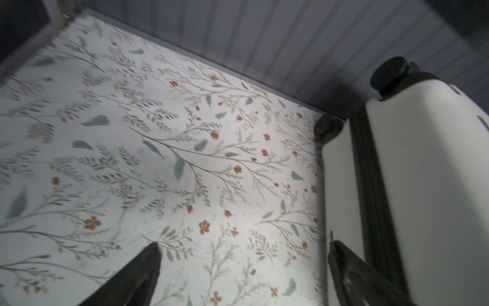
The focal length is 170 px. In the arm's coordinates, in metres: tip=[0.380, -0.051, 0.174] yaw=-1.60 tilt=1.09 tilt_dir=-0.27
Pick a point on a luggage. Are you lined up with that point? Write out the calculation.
Luggage: pixel (396, 174)
Spot straight below the gripper: (190, 264)
Gap right in the image: about 0.222 m
Gap up in the image: about 0.090 m
Image right, in the arm's axes = (cos(yaw), sin(yaw)) = (cos(-1.60), sin(-1.60)) = (-0.029, -1.000)
Image up, in the arm's axes = (-sin(yaw), cos(yaw)) = (1.000, -0.029)
Move = gap right * image right + gap up * image up = 0.222 * (-0.029, -1.000) + 0.090 * (1.000, -0.029) = (0.084, -0.225) m
New position = tip + move = (0.380, -0.051) + (0.084, -0.225) = (0.464, -0.276) m
Distance to move = sqrt(0.084^2 + (-0.225)^2) = 0.240 m
Lined up (within 0.02 m)? 0.240 >= 0.02, so no
